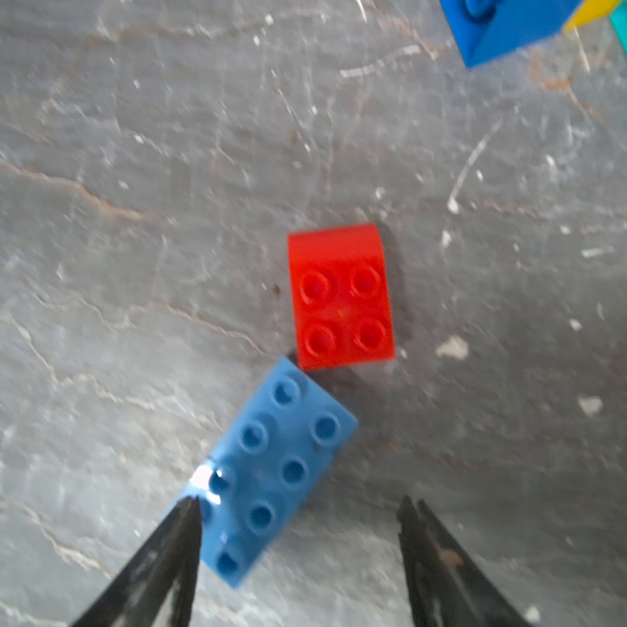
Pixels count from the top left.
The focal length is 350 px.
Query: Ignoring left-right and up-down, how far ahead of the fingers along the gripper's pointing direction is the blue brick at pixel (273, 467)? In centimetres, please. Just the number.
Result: 1.4
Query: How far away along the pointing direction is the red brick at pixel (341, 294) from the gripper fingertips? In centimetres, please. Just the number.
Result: 4.2
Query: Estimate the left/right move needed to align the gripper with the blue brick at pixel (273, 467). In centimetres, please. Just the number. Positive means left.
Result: 1.1
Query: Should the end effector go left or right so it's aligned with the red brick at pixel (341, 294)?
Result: right
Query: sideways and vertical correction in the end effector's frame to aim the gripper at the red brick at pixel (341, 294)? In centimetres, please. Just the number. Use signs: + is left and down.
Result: [-1.1, -4.2]
